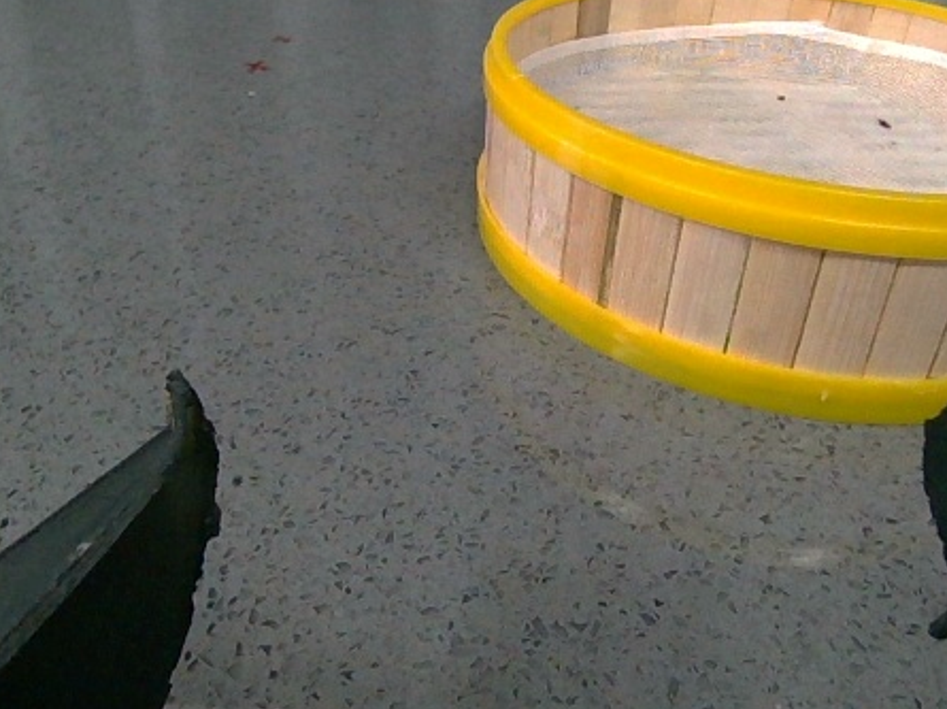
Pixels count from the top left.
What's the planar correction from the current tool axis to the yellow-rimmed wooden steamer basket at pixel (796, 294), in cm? Right 6.9 centimeters, then down 4.3 centimeters.
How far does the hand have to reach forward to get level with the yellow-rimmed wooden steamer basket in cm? 10.3 centimeters.
